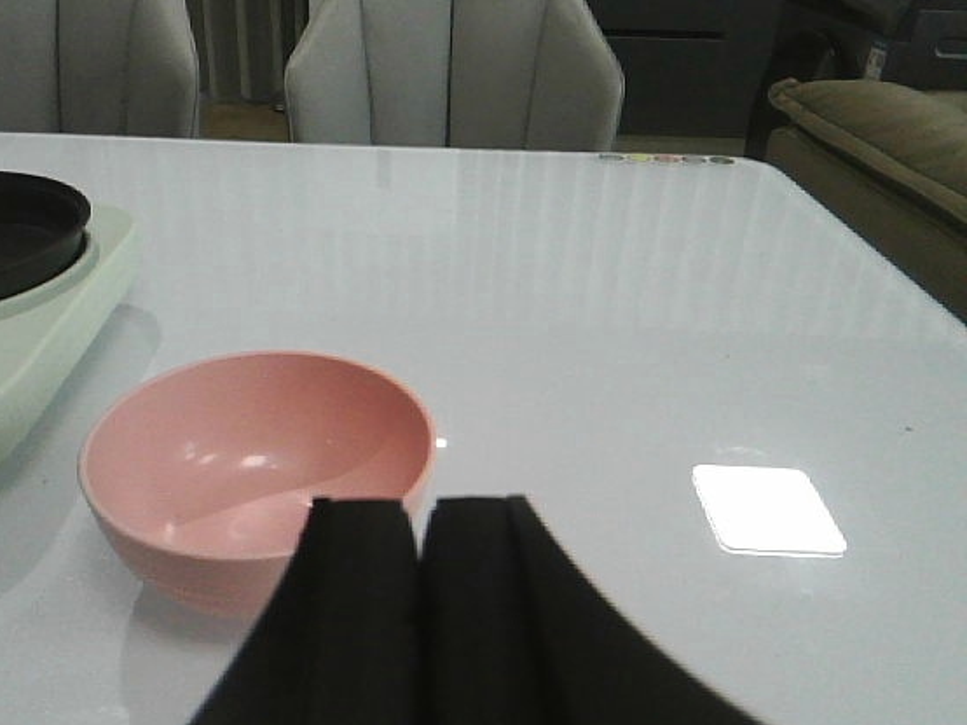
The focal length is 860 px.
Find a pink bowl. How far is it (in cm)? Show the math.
Position in the image: (205, 467)
Opposite edges: (116, 549), (388, 378)
Apparent span = sqrt((388 - 116)**2 + (549 - 378)**2) = 321 px
True span ~ 13.0 cm
Depth = focal length * true span / apparent span = 860 * 13.0 / 321 = 34.8 cm
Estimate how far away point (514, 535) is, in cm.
10.2
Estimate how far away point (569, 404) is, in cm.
46.9
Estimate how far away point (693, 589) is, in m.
0.350
